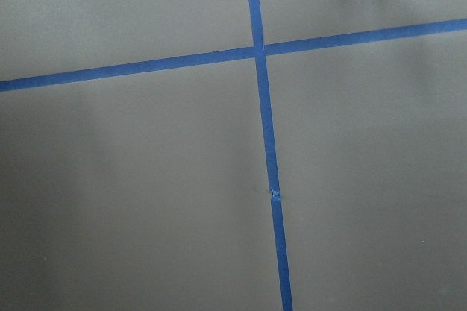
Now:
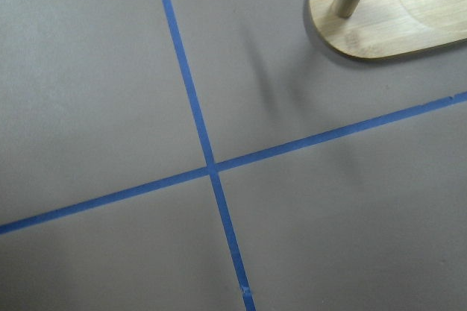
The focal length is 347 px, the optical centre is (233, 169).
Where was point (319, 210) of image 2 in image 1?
[375, 118]
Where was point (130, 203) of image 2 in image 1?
[158, 77]
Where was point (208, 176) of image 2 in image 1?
[253, 59]
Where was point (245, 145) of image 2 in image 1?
[303, 28]
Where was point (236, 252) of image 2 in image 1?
[271, 151]
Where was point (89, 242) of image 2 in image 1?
[105, 116]
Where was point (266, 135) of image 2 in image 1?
[331, 19]
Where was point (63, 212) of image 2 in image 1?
[76, 76]
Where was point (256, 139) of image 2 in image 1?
[318, 22]
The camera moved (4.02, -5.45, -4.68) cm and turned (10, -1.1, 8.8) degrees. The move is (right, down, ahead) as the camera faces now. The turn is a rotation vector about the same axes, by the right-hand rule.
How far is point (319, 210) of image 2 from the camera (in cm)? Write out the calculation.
Same point in image 1: (375, 118)
Lens distortion: small
Without the rotation = (375, 118) rotated by (-10, 1.1, -8.8) degrees = (376, 157)
Parallax in x = 376 − 319 = 57 px
Pixels from centre = 376 − 233 = 143 px
Depth = (focal length × move right − pixels from centre × move ahead) ÷ parallax = (347 × 4.02 − 143 × (-4.68)) ÷ 57 = (1394.94 − (-669.24)) ÷ 57 = 2064.18 ÷ 57 = 36.2 cm
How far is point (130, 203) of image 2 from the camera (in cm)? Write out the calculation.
Same point in image 1: (158, 77)
Lens distortion: small
Without the rotation = (158, 77) rotated by (-10, 1.1, -8.8) degrees = (159, 151)
Parallax in y = 151 − 203 = -52 px
Pixels from centre = 151 − 169 = -18 px
Depth = (focal length × move down − pixels from centre × move ahead) ÷ parallax = (347 × (-5.45) − (-18) × (-4.68)) ÷ (-52) = (-1891.15 − 84.24) ÷ (-52) = -1975.39 ÷ (-52) = 38.0 cm
